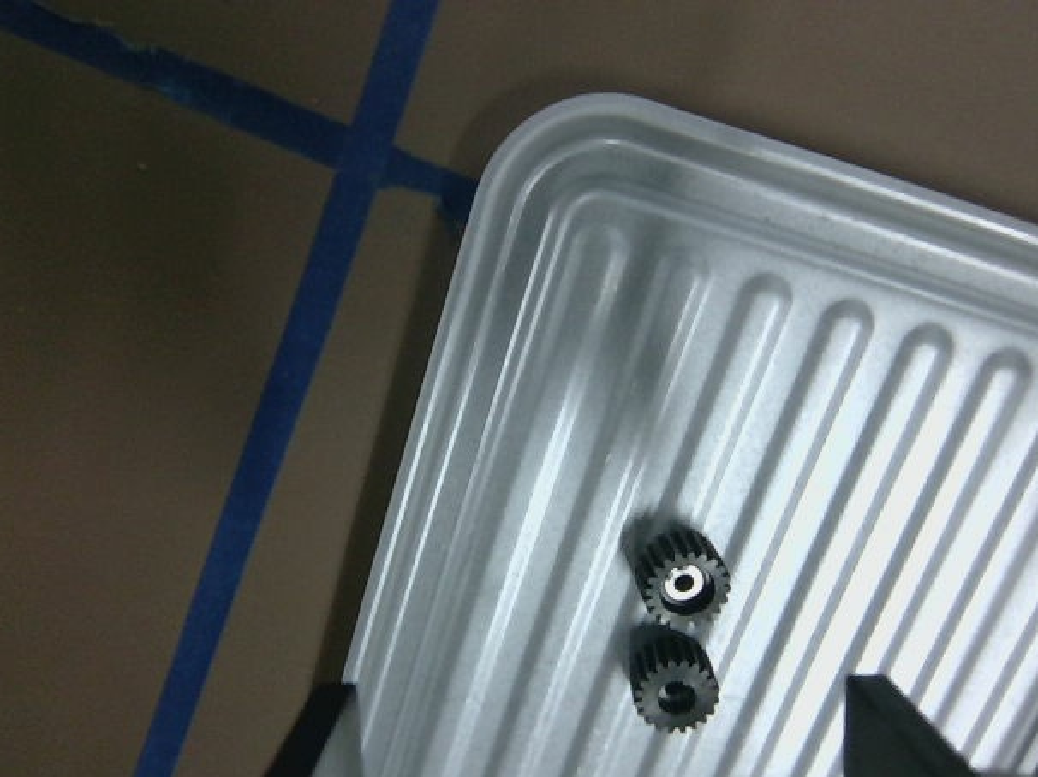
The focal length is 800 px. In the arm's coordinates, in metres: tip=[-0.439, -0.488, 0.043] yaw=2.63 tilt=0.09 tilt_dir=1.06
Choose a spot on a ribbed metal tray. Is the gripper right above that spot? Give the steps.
Ribbed metal tray: pixel (757, 341)
Going straight down, the gripper lands at: (584, 599)
Error right in the picture ~ 0.042 m
Error up in the picture ~ 0.066 m
Picture right, in the arm's axes = (cos(yaw), sin(yaw)) = (cos(2.63), sin(2.63)) = (-0.872, 0.490)
Picture up, in the arm's axes = (-sin(yaw), cos(yaw)) = (-0.490, -0.872)
Move = error right * picture right + error up * picture up = 0.042 * (-0.872, 0.490) + 0.066 * (-0.490, -0.872) = (-0.069, -0.037) m
New position = tip + move = (-0.439, -0.488) + (-0.069, -0.037) = (-0.508, -0.525) m
Length of the move = sqrt((-0.069)**2 + (-0.037)**2) = 0.078 m
Lined up (within 0.02 m)? 0.078 >= 0.02, so no
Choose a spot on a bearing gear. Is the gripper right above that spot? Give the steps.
Bearing gear: pixel (674, 680)
Going straight down, the gripper lands at: (584, 599)
Error right in the picture ~ 0.022 m
Error up in the picture ~ -0.017 m
Picture right, in the arm's axes = (cos(yaw), sin(yaw)) = (cos(2.63), sin(2.63)) = (-0.872, 0.490)
Picture up, in the arm's axes = (-sin(yaw), cos(yaw)) = (-0.490, -0.872)
Move = error right * picture right + error up * picture up = 0.022 * (-0.872, 0.490) + (-0.017) * (-0.490, -0.872) = (-0.011, 0.026) m
New position = tip + move = (-0.439, -0.488) + (-0.011, 0.026) = (-0.450, -0.462) m
Length of the move = sqrt((-0.011)**2 + 0.026**2) = 0.028 m
Lined up (within 0.02 m)? 0.028 >= 0.02, so no
